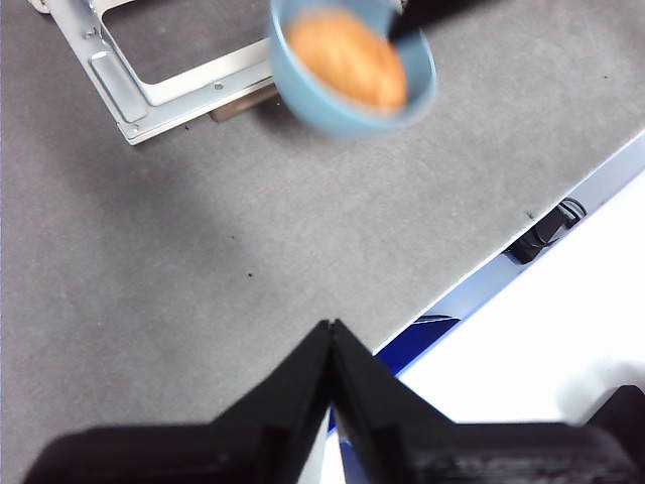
Input: I need to center on the potato @ (348, 57). Shift left or right?
Output: right
Input: Looking at the gripper, is the bowl @ (354, 97) off to its left or its right?
Output: right
Input: how far till the fingertips are even with the bowl @ (354, 97)
Measure in inches. Digits only.
Output: 8.9
